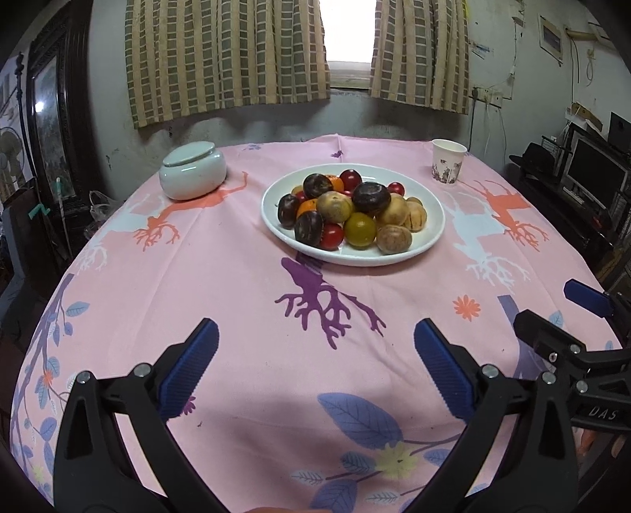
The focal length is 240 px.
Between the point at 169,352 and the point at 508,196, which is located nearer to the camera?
the point at 169,352

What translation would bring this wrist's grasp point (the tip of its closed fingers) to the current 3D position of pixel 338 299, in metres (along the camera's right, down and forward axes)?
(0.023, 0.013, 0.102)

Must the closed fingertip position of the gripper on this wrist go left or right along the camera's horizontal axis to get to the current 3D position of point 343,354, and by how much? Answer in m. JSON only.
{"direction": "right", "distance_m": 0.024}

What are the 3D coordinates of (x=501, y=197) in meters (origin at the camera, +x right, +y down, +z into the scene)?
(0.379, -0.107, 0.377)

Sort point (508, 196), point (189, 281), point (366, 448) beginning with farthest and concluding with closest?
point (508, 196) → point (189, 281) → point (366, 448)

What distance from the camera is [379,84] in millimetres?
755

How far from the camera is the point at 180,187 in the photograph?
0.377 m

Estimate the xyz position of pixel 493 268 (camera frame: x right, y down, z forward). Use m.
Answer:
(0.234, 0.023, 0.254)

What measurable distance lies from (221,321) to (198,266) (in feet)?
0.291

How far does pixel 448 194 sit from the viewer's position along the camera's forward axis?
392 mm

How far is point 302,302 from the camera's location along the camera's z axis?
234 millimetres

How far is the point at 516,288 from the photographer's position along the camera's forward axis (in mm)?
225

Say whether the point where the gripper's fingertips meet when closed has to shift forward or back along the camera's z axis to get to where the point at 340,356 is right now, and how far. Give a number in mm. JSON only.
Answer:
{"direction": "forward", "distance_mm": 60}

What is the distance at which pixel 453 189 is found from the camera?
406 mm

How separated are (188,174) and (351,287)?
33.5cm

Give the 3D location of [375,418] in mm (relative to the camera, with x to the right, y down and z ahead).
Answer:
(46, 127, 147)

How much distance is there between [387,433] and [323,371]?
75mm

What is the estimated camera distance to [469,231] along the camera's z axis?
0.312 m

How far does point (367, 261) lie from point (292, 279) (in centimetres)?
8.0

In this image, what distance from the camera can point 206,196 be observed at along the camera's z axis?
1.349ft

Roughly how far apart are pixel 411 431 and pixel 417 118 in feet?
3.840

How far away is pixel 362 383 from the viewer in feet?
0.561

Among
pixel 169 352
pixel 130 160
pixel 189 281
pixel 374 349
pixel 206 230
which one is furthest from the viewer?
pixel 130 160

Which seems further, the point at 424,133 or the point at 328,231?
the point at 424,133

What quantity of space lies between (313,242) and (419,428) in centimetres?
20.7

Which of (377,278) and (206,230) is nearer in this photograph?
(377,278)

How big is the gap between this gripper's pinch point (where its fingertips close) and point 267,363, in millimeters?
91
